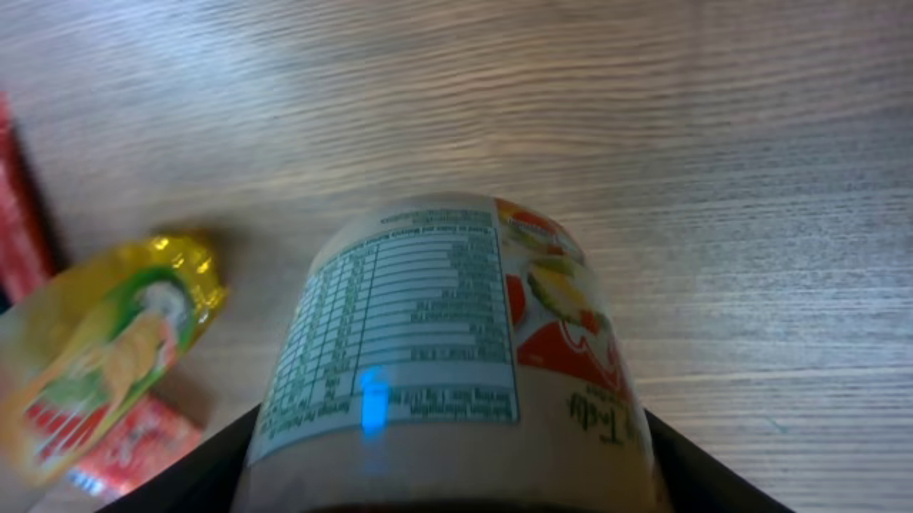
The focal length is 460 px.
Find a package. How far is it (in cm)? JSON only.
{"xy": [103, 328], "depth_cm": 17.7}
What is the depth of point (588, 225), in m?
0.198
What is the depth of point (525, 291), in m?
0.069
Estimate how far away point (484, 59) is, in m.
0.171
